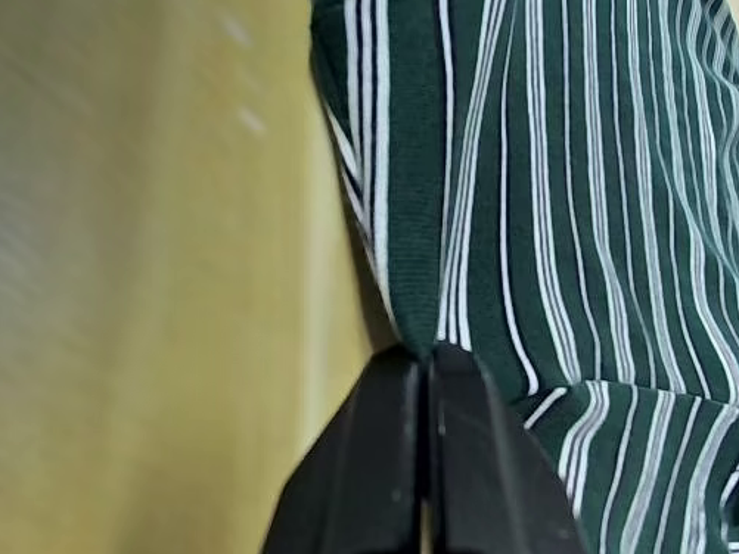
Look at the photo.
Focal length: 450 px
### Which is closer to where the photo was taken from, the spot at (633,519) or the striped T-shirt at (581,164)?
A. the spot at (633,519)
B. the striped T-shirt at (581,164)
A. the spot at (633,519)

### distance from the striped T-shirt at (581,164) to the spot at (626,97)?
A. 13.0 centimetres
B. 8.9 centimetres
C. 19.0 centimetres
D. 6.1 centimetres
D. 6.1 centimetres

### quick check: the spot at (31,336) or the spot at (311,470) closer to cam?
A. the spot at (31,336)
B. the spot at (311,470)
B. the spot at (311,470)

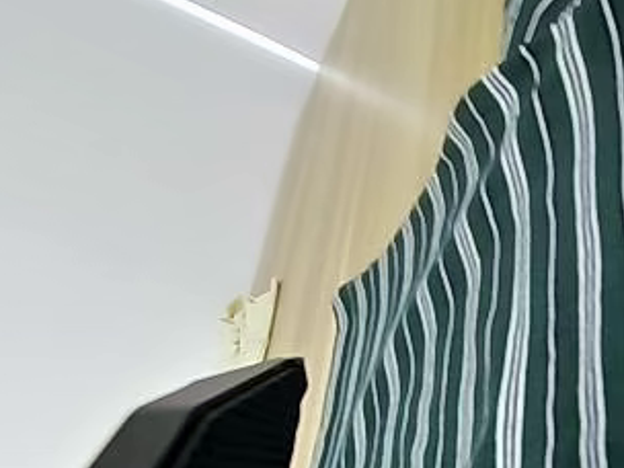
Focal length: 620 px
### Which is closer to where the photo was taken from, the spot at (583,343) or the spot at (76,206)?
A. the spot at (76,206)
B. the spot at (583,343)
B. the spot at (583,343)

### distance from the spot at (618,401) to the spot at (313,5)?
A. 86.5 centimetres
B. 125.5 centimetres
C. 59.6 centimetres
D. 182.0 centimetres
A. 86.5 centimetres

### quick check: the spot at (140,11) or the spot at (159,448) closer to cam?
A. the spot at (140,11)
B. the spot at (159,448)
B. the spot at (159,448)

